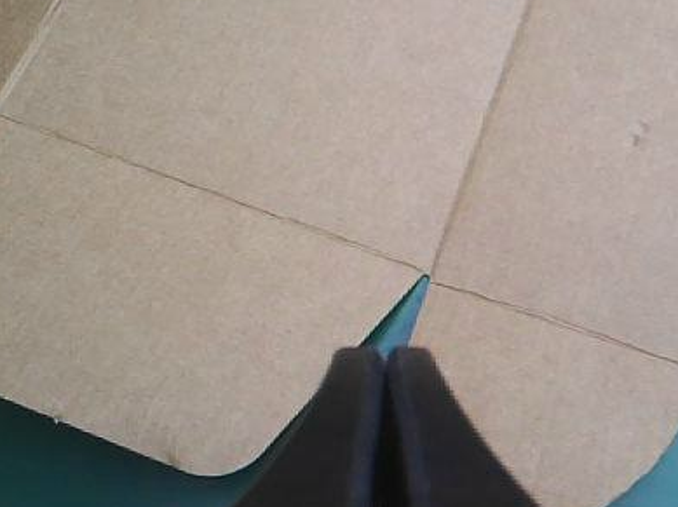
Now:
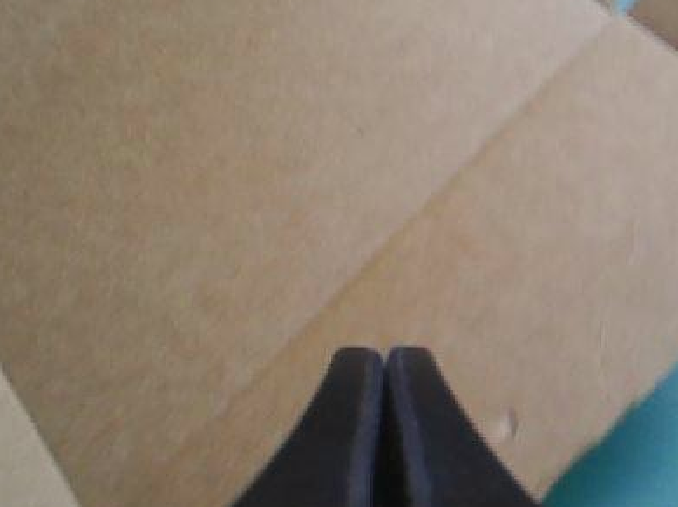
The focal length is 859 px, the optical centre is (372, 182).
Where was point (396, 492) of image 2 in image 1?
on the gripper
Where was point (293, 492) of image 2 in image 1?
on the gripper
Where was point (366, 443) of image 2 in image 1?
on the gripper
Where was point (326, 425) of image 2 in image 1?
on the gripper
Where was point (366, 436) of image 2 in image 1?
on the gripper
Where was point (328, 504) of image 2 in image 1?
on the gripper
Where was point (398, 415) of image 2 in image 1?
on the gripper
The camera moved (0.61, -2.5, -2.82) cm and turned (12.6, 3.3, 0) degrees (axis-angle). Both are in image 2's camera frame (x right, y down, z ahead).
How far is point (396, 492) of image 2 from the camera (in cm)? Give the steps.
In image 1: it moves with the camera, so can't triangulate
Depth by eye ≈ 9.6 cm
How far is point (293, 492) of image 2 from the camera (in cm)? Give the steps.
In image 1: it moves with the camera, so can't triangulate
Depth by eye ≈ 8.2 cm
